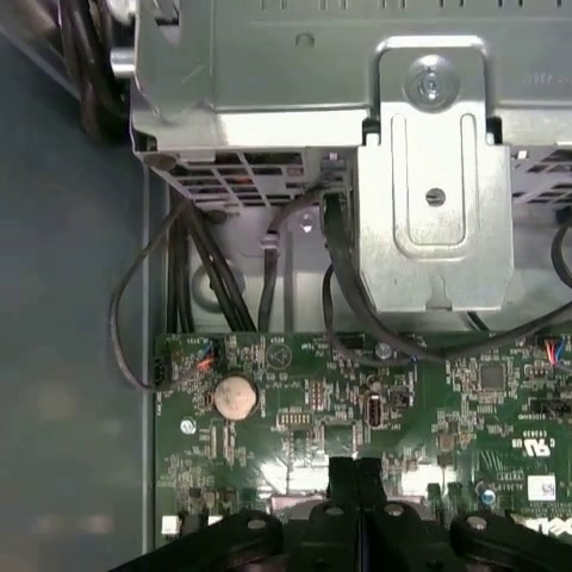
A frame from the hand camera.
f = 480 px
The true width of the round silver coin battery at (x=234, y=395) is 21mm.
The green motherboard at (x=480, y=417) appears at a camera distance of 225mm.
